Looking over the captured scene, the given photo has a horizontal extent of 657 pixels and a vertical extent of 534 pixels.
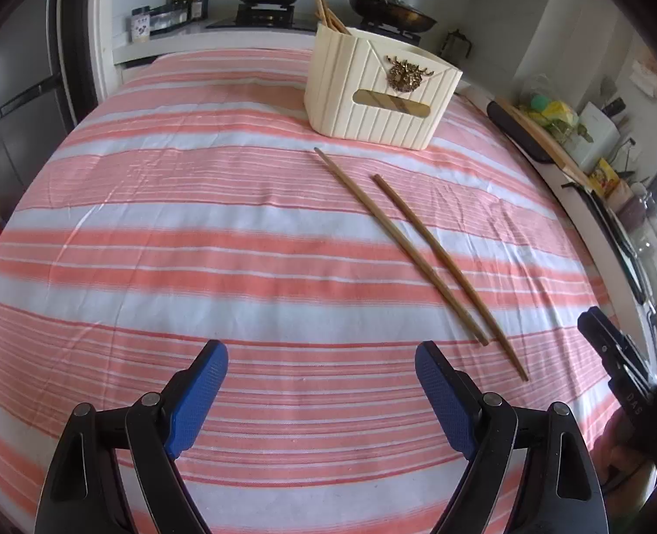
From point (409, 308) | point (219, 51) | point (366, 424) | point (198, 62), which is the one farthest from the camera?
point (219, 51)

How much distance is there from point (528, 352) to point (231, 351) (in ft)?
0.801

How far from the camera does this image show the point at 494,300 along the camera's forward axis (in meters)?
0.208

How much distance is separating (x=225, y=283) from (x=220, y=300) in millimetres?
12

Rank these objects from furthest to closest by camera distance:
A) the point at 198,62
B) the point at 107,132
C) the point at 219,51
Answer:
the point at 219,51
the point at 198,62
the point at 107,132

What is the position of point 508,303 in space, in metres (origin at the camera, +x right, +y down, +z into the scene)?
(0.170, 0.033, 0.211)

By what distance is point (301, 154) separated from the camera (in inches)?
9.91

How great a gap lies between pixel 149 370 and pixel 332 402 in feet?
0.351

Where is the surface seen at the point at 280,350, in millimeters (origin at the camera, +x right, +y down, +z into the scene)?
(-28, 48, 148)

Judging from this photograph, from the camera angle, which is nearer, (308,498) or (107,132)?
(308,498)

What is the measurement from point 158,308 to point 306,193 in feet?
0.485

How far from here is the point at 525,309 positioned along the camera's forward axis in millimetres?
213

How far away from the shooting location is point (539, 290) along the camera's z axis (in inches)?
9.24

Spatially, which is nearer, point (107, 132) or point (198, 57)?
point (107, 132)

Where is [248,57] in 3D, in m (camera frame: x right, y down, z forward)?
(-0.170, -0.459, 0.436)

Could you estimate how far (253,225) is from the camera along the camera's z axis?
192mm

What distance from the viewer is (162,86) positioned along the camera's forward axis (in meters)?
0.304

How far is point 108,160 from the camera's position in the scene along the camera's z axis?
7.78 inches

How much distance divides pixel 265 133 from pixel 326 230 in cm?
14.7

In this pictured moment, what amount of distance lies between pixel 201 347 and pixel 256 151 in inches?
7.51

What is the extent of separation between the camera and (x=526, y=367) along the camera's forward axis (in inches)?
6.92

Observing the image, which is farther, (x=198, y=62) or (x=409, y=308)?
(x=198, y=62)

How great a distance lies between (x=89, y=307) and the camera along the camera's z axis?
0.412 ft
